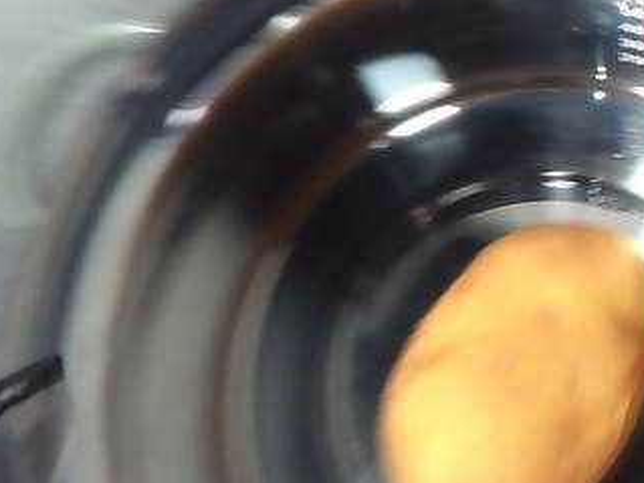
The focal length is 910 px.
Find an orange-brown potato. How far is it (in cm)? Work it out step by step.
Pixel: (521, 393)
Edge pixels: (425, 316), (620, 453)
Apparent size = √((620 - 425)² + (453 - 316)²) = 238 px
Physical size ≈ 5.8 cm
Distance from the camera = focal length × physical size / apparent size = 910 × 5.8 / 238 = 22.2 cm
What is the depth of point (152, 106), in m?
0.228
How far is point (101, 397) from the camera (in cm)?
22.3
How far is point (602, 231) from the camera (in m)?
0.236
